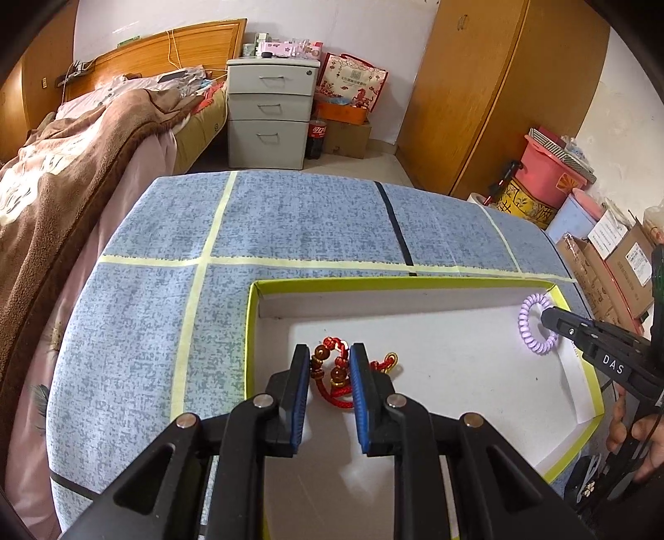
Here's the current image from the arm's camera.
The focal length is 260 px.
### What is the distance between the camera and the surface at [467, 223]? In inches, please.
10.0 inches

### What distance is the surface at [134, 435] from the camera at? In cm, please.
8.8 centimeters

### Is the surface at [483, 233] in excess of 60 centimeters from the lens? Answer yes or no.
no

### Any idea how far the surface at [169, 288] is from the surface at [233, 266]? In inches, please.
1.9 inches

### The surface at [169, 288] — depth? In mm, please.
147 millimeters

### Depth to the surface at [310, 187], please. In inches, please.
9.4 inches

